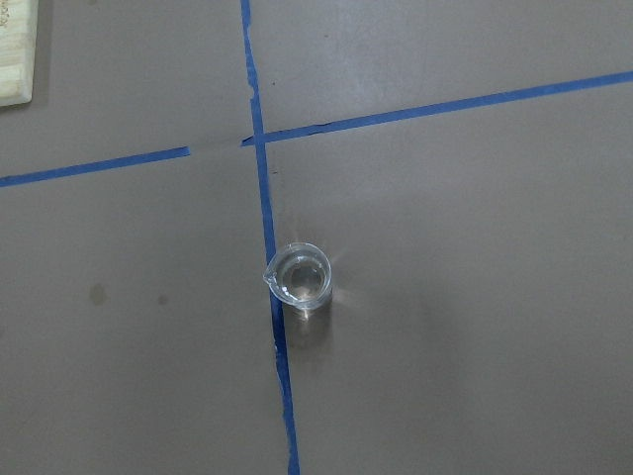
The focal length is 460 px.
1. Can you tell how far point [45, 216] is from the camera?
Roughly 45.2 cm
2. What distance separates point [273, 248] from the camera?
Roughly 42.4 cm
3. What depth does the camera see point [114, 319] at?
Roughly 42.2 cm
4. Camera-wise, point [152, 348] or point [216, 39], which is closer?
Point [152, 348]
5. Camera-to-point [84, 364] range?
Roughly 41.5 cm
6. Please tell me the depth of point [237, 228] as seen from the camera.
Roughly 43.2 cm
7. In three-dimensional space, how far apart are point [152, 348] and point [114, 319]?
Roughly 4.7 cm
